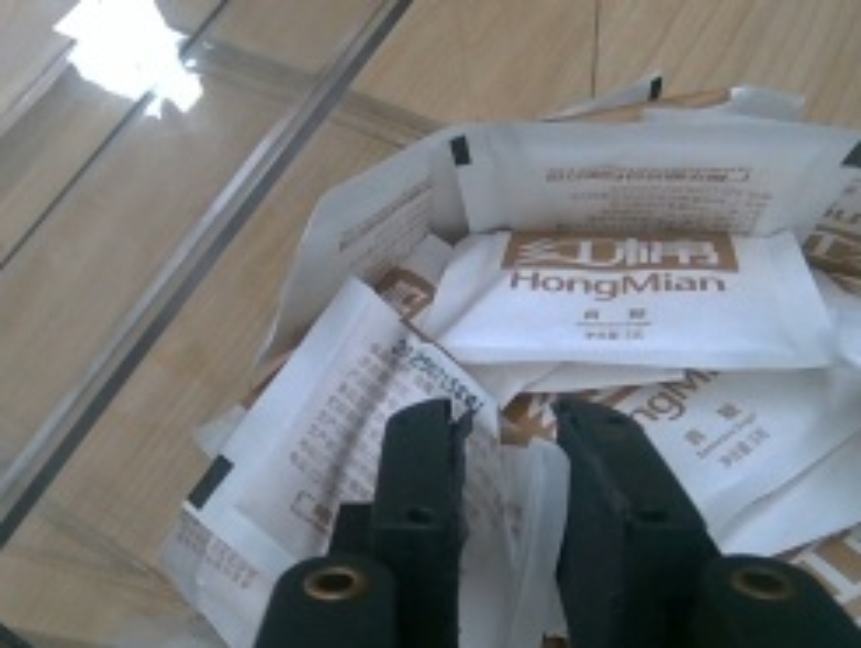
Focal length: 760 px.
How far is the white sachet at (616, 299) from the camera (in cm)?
12.9
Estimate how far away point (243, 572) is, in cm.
13.7
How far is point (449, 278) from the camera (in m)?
0.15
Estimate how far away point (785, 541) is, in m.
0.11
